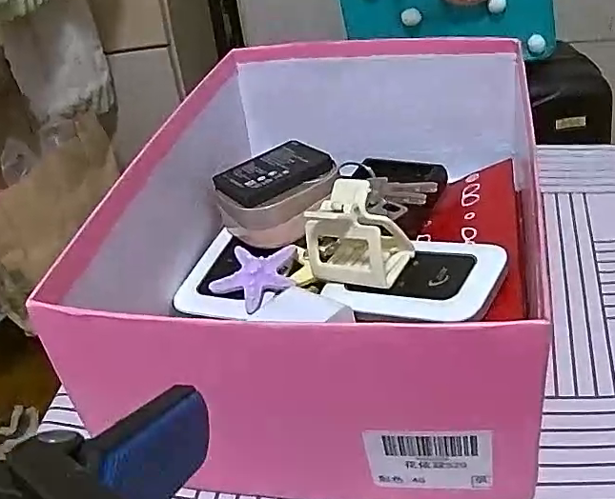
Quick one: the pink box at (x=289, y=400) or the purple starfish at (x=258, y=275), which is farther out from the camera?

purple starfish

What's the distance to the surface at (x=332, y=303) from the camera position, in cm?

36.7

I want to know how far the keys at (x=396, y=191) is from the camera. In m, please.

0.448

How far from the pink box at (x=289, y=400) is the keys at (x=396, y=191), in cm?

21.6

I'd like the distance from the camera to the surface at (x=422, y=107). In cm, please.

48.0

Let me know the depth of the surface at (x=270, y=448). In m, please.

0.286

